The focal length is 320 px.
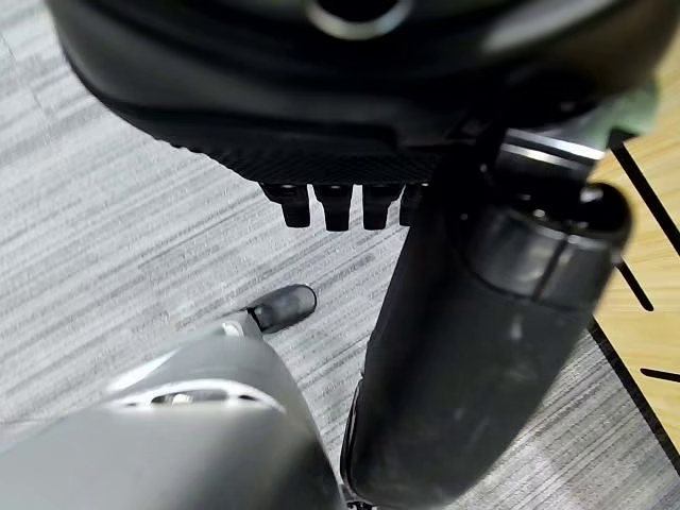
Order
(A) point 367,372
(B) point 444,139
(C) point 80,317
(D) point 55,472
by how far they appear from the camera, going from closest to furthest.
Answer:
(B) point 444,139 < (A) point 367,372 < (D) point 55,472 < (C) point 80,317

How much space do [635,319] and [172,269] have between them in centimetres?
76.6

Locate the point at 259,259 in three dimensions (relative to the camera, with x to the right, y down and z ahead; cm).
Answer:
(-17.5, -0.8, 59.7)

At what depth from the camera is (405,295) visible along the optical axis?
0.061m

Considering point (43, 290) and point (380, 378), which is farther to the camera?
point (43, 290)

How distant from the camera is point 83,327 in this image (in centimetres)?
56.3

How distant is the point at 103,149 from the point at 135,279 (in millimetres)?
255

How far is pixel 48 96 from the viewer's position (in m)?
0.611

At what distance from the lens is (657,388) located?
536 mm

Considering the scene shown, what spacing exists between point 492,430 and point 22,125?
0.893 meters

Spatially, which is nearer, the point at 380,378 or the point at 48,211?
the point at 380,378

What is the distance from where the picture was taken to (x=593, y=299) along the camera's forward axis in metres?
0.048

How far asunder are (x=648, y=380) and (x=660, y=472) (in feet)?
0.785

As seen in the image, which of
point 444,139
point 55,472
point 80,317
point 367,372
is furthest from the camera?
point 80,317

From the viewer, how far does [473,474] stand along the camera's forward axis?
0.071 metres

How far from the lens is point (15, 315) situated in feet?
1.831

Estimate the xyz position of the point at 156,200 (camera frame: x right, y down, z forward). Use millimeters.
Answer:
(-365, -118, 599)

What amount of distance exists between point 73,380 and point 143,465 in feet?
1.947

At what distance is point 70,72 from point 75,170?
0.666 ft

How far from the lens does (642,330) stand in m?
0.493

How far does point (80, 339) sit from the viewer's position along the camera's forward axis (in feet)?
1.840

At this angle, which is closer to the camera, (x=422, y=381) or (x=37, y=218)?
(x=422, y=381)

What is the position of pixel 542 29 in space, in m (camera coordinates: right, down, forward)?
(0.023, -0.028, 0.039)
